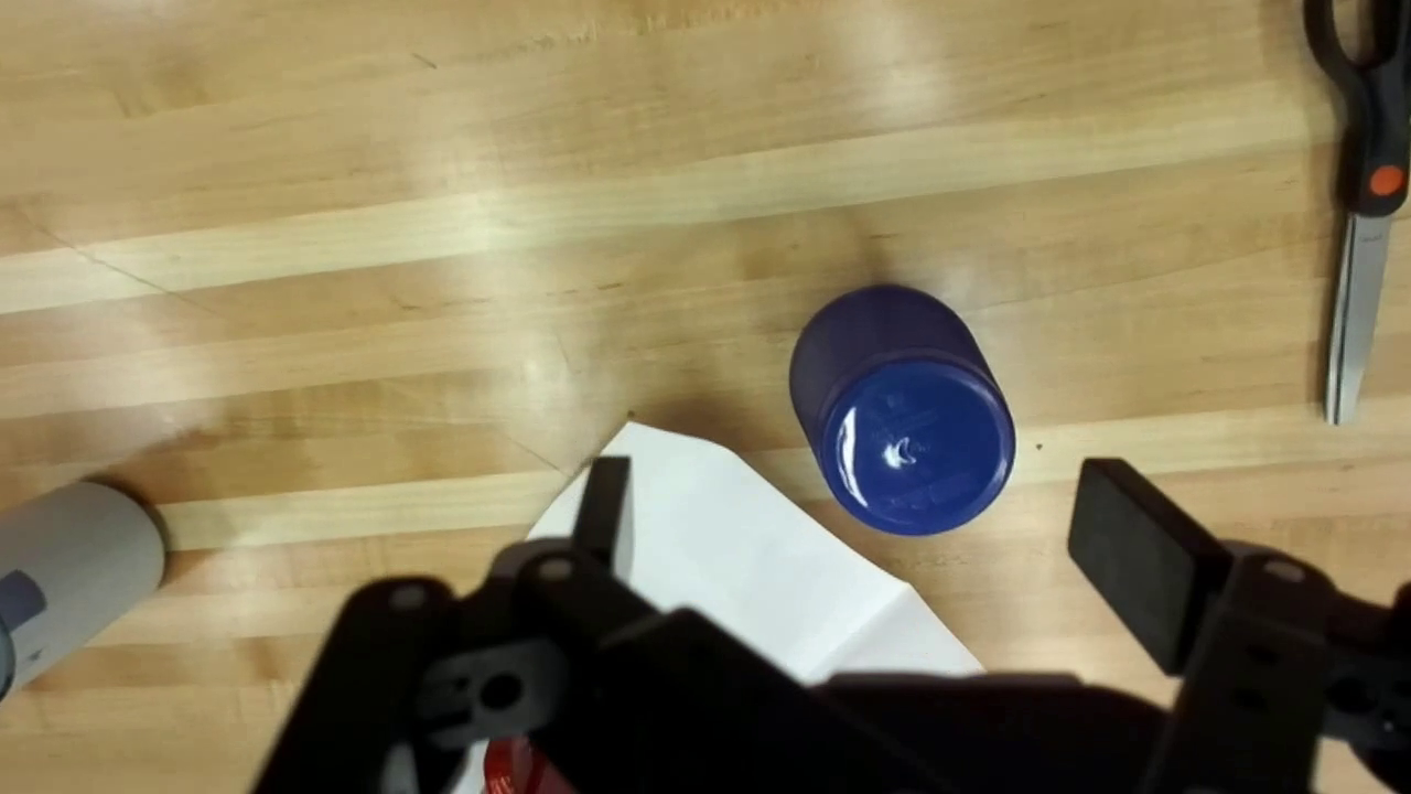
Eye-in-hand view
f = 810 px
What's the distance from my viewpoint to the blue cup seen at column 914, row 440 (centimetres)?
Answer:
24.2 centimetres.
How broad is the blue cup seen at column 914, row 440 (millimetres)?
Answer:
59 millimetres.
